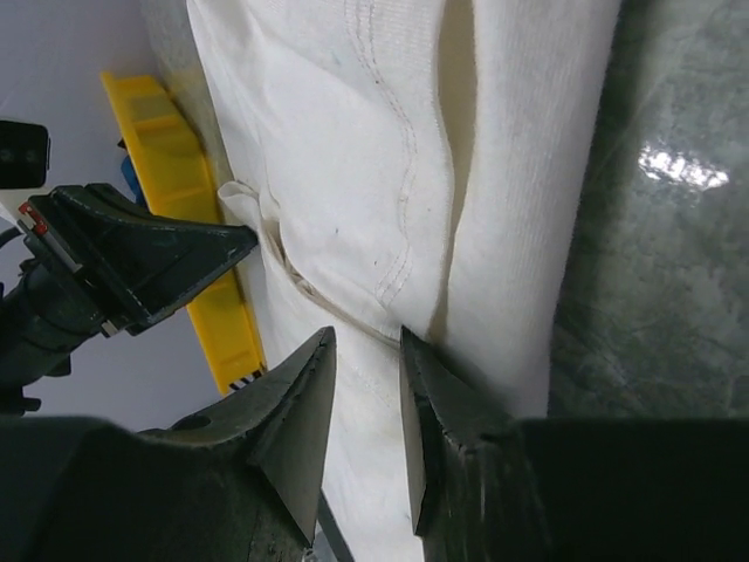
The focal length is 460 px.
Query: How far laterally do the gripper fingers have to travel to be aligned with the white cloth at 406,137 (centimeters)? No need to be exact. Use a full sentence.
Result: In the left-right direction, the white cloth at 406,137 is displaced from the claw by 1 cm right.
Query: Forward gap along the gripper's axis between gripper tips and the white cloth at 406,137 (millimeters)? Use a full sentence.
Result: Looking down the gripper's axis, the fingertips are behind the white cloth at 406,137 by 13 mm.
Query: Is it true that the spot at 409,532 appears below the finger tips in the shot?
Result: Yes.
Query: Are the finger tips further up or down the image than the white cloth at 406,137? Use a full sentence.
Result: In the image, the finger tips appear further down.
